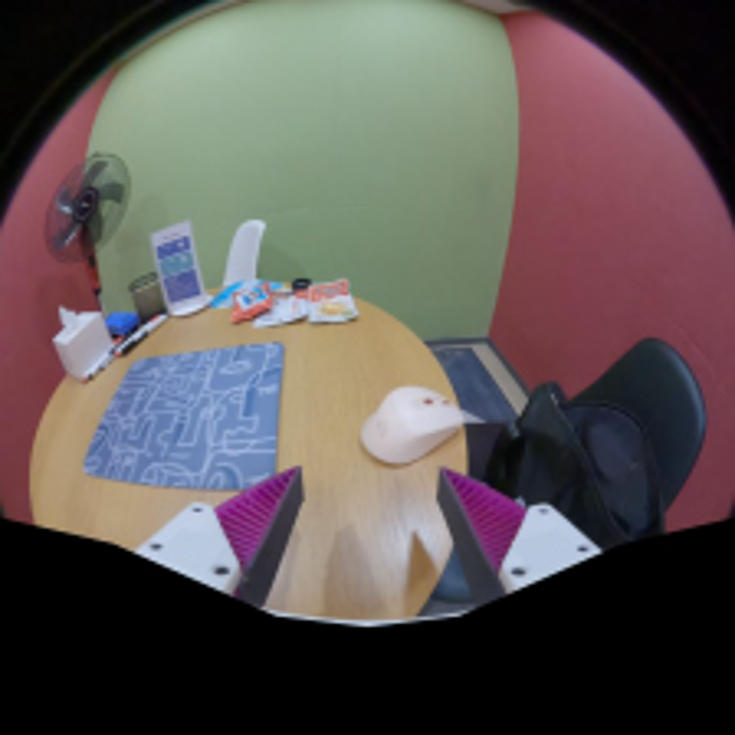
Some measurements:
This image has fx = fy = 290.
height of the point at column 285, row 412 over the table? Measured up from the table, the point at column 285, row 412 is at 0.0 cm.
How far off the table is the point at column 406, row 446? Measured up from the table, the point at column 406, row 446 is at 2.4 cm.
